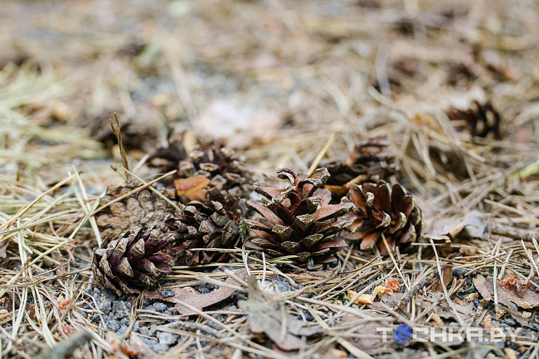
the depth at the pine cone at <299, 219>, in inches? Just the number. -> 10.2
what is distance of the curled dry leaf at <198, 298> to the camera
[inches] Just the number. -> 10.1
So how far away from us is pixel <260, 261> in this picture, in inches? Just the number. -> 10.7
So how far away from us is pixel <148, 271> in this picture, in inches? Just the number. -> 10.0
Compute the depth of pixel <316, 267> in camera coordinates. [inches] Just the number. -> 10.6
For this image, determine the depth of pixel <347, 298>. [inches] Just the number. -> 10.2
